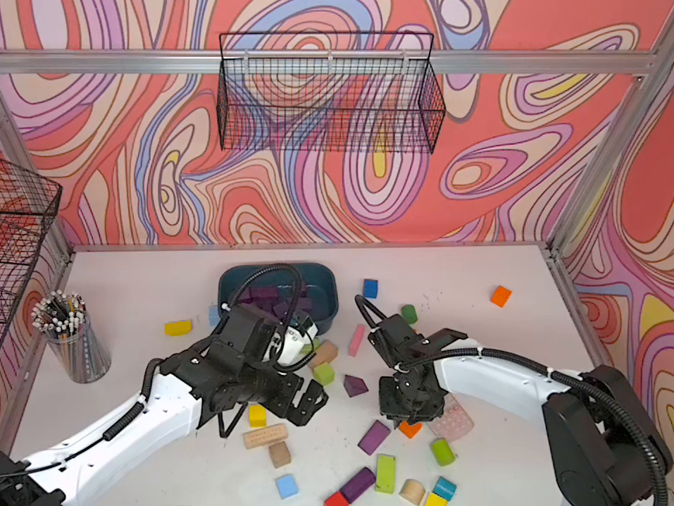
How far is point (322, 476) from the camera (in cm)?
88.3
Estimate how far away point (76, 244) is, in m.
1.26
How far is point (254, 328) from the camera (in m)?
0.63
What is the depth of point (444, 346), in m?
0.67
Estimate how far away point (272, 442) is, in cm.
91.1
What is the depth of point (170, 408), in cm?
54.3
